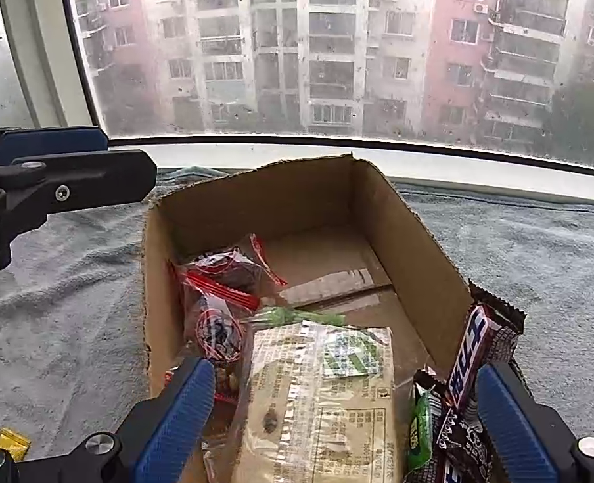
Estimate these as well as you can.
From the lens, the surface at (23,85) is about 0.330 m away.
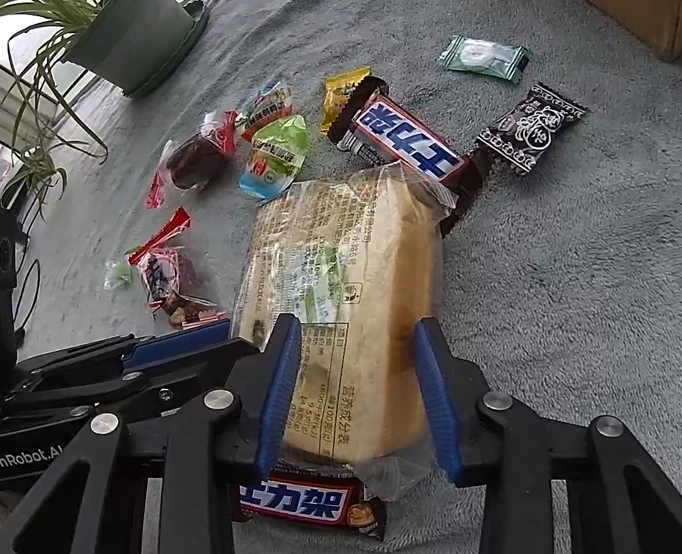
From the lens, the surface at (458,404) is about 0.082 m away.
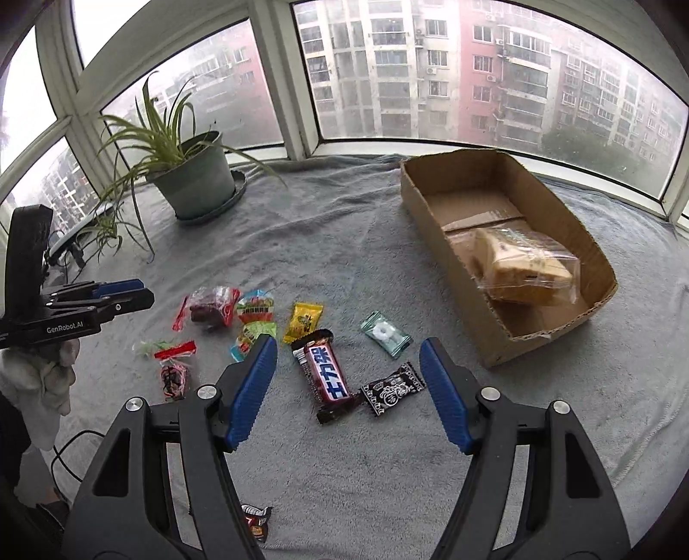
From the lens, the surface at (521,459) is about 0.141 m away.
